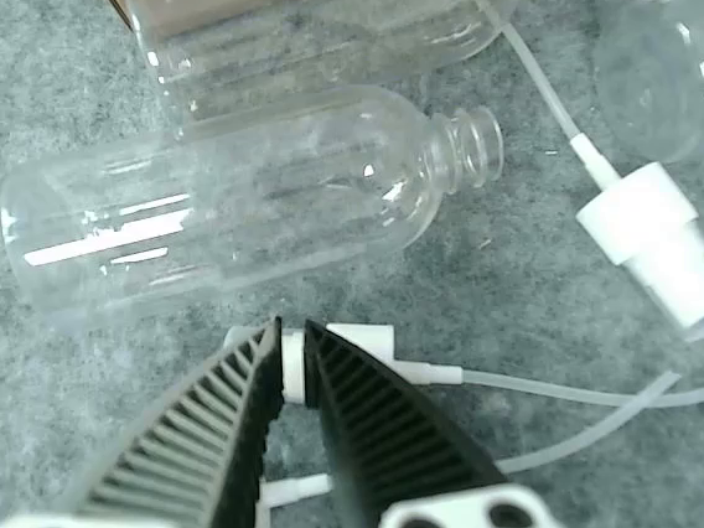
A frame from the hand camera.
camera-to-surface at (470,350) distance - 0.138 m
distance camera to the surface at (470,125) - 0.148 m
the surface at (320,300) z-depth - 0.143 m
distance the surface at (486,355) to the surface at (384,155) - 0.057 m
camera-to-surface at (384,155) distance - 0.148 m
